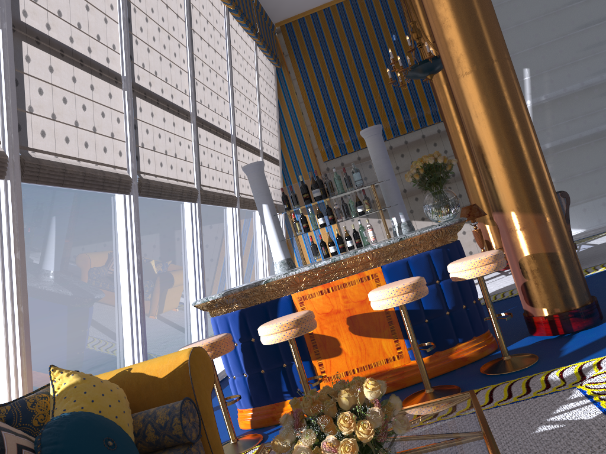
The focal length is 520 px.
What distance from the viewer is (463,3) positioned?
400 centimetres

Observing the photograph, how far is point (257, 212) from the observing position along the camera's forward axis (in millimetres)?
15607

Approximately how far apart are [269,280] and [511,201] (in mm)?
1918

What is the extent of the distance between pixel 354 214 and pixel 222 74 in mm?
3588

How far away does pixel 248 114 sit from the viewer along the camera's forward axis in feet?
28.4

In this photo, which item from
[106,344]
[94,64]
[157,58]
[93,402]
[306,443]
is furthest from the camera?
[106,344]

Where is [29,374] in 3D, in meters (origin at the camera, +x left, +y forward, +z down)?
(1.81, 3.35, 0.91)

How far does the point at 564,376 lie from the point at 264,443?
71.9 inches

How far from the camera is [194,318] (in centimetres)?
625

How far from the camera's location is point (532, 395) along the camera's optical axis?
2932 millimetres

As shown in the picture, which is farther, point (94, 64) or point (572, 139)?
point (572, 139)

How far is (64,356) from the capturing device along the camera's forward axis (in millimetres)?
22140

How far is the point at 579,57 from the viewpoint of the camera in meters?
9.61

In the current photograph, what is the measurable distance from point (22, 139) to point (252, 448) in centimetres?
256

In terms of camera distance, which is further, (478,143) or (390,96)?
(390,96)

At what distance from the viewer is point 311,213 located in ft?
16.9

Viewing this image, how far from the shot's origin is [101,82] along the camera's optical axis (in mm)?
4416

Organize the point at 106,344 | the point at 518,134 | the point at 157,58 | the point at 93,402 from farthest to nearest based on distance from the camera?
the point at 106,344
the point at 157,58
the point at 518,134
the point at 93,402

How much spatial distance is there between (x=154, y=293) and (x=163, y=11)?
21.6 metres

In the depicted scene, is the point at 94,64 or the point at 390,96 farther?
the point at 390,96

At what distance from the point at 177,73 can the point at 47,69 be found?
2341 mm

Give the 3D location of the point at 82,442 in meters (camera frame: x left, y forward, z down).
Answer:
(0.88, 2.00, 0.80)

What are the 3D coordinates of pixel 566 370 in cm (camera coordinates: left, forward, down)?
(-151, 315, 83)
